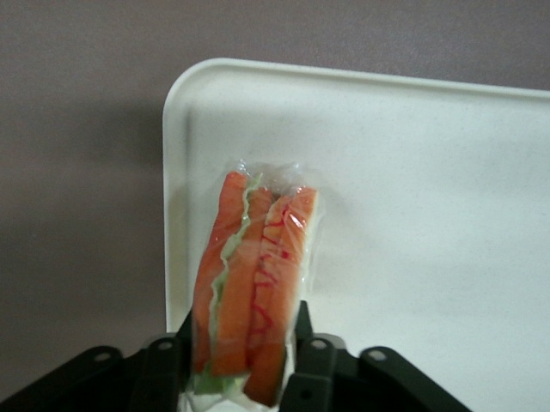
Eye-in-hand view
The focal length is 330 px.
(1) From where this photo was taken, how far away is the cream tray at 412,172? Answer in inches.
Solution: 8 in
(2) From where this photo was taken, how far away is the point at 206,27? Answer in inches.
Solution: 7 in
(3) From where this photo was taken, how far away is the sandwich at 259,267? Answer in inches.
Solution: 5 in
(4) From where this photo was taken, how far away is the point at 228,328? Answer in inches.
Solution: 5 in
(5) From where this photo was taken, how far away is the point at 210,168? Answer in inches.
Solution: 8 in
